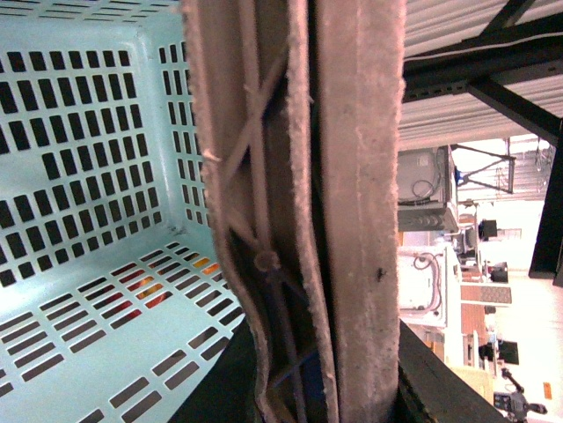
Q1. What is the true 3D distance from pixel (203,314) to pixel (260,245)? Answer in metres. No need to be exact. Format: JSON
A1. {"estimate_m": 0.23}

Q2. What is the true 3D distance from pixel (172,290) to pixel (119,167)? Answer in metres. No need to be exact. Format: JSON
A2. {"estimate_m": 0.13}

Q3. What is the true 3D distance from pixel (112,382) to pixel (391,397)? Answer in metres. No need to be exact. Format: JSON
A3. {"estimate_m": 0.23}

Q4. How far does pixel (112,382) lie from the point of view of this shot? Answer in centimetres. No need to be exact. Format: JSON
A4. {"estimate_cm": 24}

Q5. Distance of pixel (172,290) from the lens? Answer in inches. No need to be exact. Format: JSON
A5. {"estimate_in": 12}

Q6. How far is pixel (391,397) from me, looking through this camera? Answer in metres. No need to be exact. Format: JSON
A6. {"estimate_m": 0.07}

